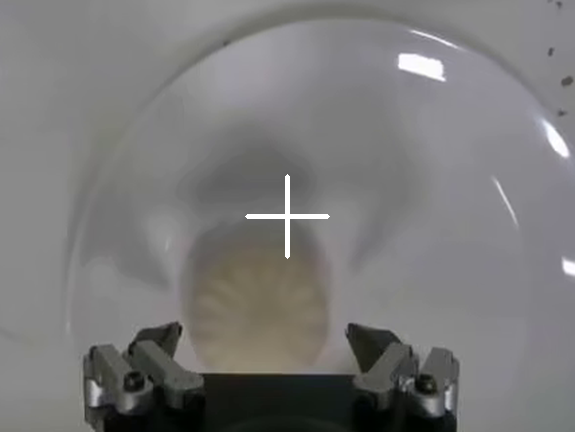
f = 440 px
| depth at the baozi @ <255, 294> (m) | 0.26 |
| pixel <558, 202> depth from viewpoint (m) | 0.29 |
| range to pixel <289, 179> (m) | 0.26 |
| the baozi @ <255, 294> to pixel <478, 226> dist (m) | 0.15 |
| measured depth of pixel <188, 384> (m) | 0.15 |
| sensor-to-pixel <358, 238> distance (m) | 0.27 |
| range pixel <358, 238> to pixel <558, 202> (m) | 0.13 |
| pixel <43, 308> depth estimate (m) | 0.24 |
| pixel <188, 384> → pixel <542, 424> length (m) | 0.26 |
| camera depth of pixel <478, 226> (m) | 0.29 |
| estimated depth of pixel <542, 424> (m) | 0.29 |
